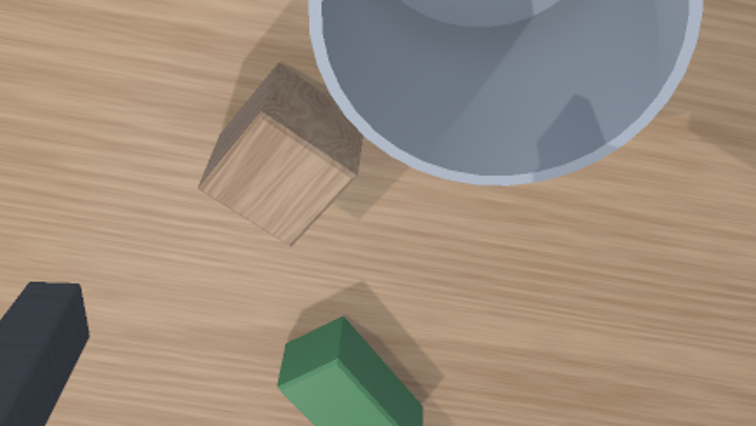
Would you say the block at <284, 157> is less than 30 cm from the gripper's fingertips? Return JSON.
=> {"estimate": true}
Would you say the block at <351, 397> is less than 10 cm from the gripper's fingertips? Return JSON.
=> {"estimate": false}
